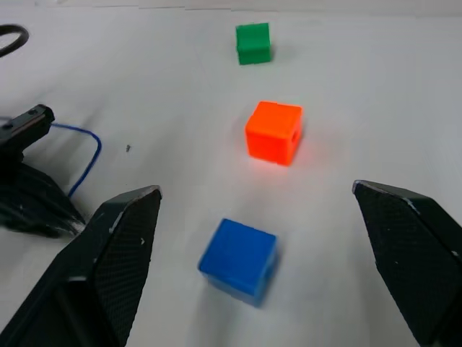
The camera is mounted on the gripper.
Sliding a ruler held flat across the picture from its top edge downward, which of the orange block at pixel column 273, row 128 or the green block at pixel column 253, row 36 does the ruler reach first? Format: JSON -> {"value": "the green block"}
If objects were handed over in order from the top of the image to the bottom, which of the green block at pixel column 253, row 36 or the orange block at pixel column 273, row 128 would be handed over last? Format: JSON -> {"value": "the orange block"}
